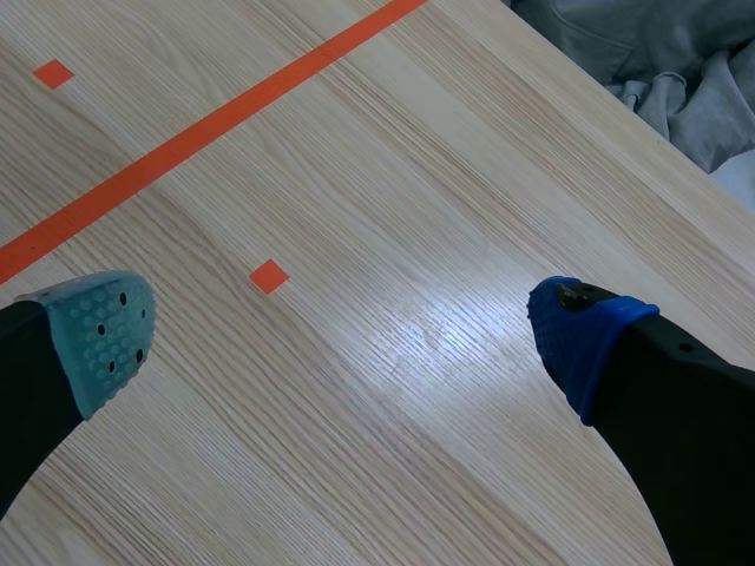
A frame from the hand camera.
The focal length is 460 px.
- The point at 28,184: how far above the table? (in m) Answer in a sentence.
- The point at 28,184 is 0.000 meters above the table.
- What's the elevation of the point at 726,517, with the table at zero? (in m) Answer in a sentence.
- The point at 726,517 is 0.255 meters above the table.
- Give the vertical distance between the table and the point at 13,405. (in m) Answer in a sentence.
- Relative to the table, the height of the point at 13,405 is 0.227 meters.
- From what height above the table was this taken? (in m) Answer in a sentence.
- The camera is 0.314 meters above the table.
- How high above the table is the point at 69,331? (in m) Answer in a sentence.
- Relative to the table, the height of the point at 69,331 is 0.223 meters.
